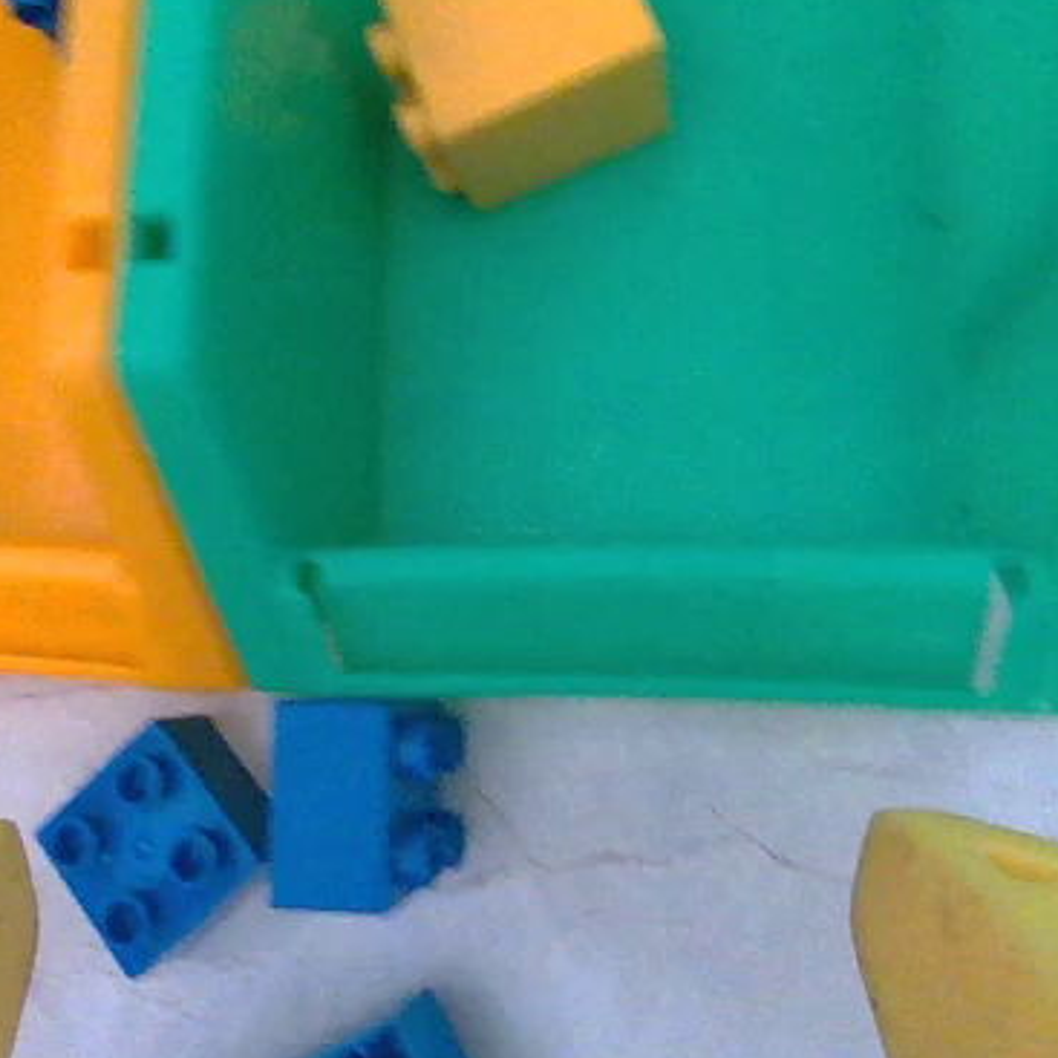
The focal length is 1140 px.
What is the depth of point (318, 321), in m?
0.178
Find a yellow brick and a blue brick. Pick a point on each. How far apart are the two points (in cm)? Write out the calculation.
Yellow brick: pixel (523, 47), depth ≈ 18.1 cm
Blue brick: pixel (162, 834), depth ≈ 19.2 cm
Offset across the image ≈ 14.3 cm
Depth offset = 19.2 - 18.1 = 1.1 cm
Distance = sqrt(offset across the image^2 + depth offset^2) = sqrt(14.3^2 + 1.1^2) = 14.3 cm
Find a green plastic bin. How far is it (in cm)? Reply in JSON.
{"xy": [811, 402], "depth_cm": 19.0}
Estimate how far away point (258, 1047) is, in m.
0.199
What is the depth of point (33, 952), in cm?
9.5
